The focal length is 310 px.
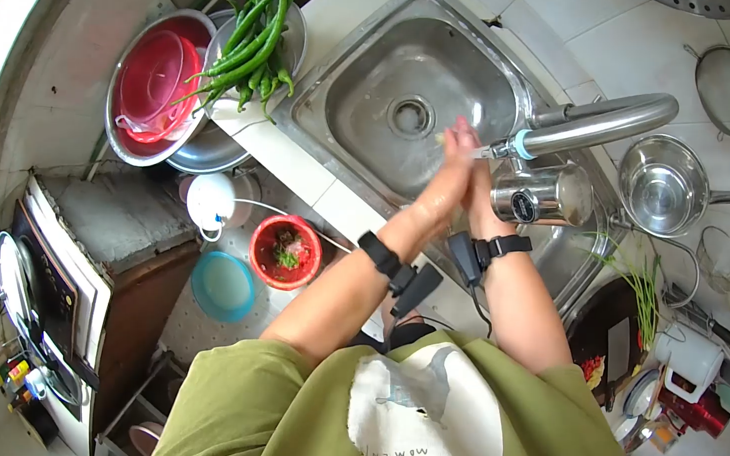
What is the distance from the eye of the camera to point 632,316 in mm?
532

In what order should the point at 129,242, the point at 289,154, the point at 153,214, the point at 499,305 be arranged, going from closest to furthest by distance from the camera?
the point at 499,305 < the point at 289,154 < the point at 129,242 < the point at 153,214

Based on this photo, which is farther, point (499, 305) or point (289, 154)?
point (289, 154)

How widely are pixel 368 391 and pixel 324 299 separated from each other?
0.118 meters

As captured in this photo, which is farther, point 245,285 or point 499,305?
point 245,285

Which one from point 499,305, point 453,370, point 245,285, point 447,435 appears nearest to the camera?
point 447,435

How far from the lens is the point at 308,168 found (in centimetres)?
49.3

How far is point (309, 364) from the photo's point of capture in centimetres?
27.6

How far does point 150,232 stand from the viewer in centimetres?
88.6

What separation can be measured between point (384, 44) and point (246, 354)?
0.585m

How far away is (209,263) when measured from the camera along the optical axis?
3.980 ft

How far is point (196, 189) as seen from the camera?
38.18 inches

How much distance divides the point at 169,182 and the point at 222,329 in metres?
0.795

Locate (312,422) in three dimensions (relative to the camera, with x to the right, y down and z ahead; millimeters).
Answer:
(-40, 137, 184)

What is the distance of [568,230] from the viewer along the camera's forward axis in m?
0.655

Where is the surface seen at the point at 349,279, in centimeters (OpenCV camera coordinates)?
(-1.7, 5.6, 32.9)

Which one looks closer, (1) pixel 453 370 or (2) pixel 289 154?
(1) pixel 453 370

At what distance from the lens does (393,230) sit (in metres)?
0.357

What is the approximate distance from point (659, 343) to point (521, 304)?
2.926ft

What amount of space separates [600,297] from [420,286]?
52.4 centimetres

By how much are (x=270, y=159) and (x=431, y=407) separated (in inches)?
17.09

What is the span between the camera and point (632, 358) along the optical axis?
1.799 feet

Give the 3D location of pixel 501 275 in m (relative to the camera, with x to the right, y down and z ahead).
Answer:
(0.171, 0.058, 0.355)
